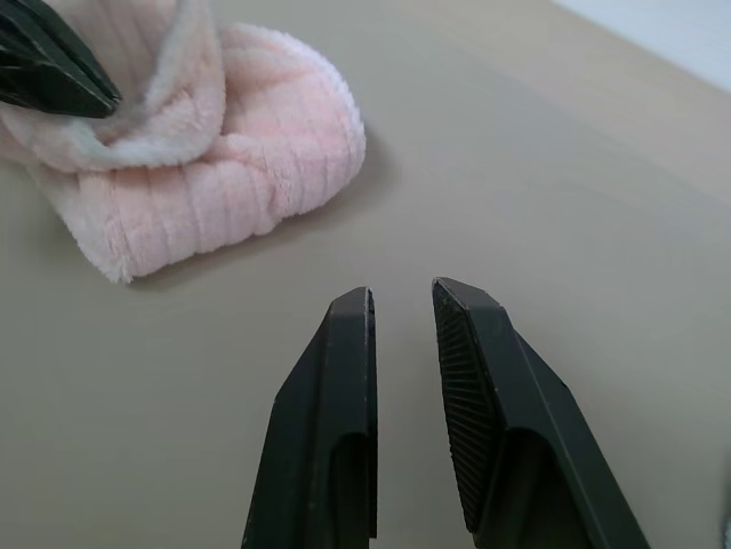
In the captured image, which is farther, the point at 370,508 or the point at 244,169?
the point at 244,169

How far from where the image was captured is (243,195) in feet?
0.528

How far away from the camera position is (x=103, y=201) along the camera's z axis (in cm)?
14.3

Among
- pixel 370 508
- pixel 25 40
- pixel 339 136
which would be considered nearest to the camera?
pixel 370 508

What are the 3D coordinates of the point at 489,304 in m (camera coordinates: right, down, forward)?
(0.022, 0.005, 0.077)

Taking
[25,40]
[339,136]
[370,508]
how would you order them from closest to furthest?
1. [370,508]
2. [25,40]
3. [339,136]

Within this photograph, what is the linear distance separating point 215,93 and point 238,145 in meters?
0.020

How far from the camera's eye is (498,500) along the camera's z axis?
2.46 inches

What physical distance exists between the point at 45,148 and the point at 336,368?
127mm

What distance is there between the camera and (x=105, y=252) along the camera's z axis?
143 mm

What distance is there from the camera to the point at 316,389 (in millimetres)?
64

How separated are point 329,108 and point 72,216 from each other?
0.103 metres

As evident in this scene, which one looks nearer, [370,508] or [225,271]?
[370,508]

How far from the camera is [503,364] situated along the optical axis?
65 millimetres

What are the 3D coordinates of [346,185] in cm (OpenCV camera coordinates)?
(-0.6, -3.7, 19.1)

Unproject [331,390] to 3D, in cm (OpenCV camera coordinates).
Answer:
(-0.4, 1.6, 6.3)

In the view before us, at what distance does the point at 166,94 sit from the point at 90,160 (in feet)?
0.108

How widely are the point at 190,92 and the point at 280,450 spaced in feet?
0.443

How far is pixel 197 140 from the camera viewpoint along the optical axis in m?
0.152

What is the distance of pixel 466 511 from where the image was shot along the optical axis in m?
0.072

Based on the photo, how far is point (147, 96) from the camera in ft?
0.483

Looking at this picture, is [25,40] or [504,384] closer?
[504,384]
